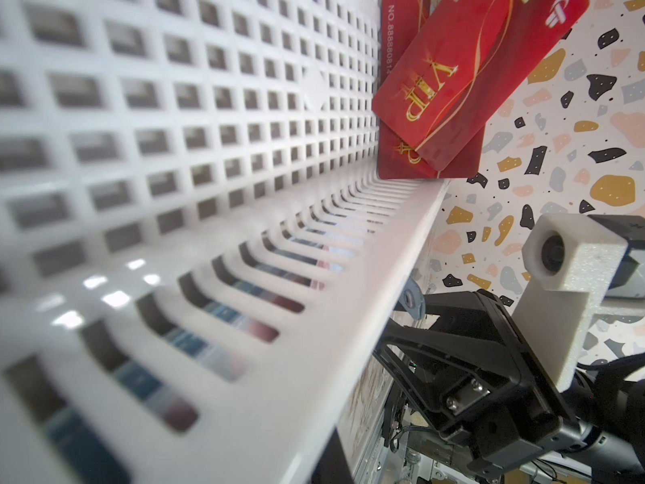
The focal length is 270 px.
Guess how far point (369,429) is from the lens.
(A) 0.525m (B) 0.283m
(B)
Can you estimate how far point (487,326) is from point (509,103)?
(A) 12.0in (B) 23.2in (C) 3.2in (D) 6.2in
(B)
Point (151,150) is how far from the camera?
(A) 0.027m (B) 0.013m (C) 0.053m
(C)
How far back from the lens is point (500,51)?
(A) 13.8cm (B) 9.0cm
(A)
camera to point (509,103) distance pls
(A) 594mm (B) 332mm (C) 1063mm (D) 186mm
(A)
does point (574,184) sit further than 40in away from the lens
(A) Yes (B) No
(B)
